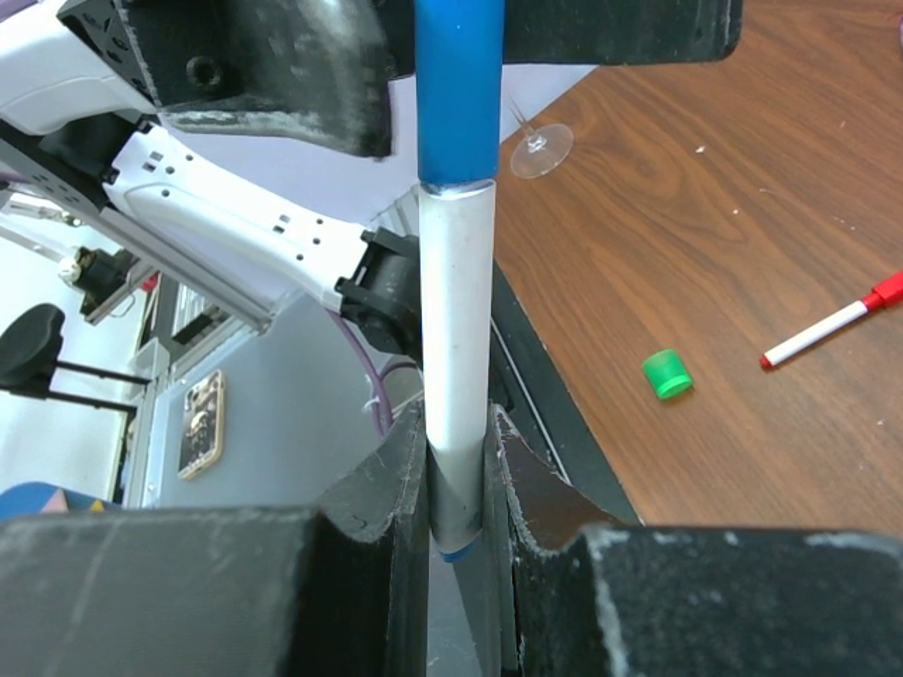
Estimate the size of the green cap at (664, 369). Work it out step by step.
Real span ≈ 3.3 cm
Endpoints: (656, 354), (678, 394)
Span in the image = √((678 - 656)² + (394 - 354)²) = 46 px
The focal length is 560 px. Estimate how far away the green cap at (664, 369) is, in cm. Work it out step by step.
Distance from the camera = focal length · real span / span in the image = 560 · 3.3 / 46 = 40.2 cm
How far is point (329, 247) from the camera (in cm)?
43.5
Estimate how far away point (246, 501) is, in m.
0.622
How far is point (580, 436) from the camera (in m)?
0.438
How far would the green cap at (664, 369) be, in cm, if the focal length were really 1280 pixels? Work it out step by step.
Distance from the camera = focal length · real span / span in the image = 1280 · 3.3 / 46 = 91.8 cm
